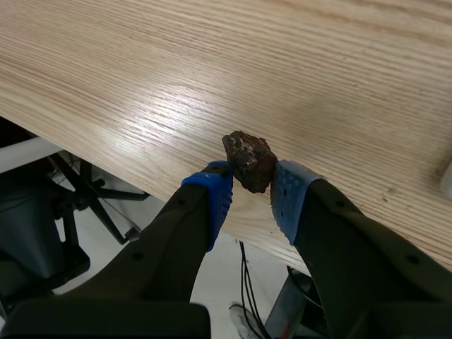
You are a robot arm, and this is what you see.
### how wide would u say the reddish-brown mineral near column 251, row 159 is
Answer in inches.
I'd say 0.8 in.

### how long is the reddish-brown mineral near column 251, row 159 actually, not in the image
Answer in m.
Looks like 0.030 m.

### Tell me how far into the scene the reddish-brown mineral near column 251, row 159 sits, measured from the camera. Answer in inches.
It's 5.1 in away.

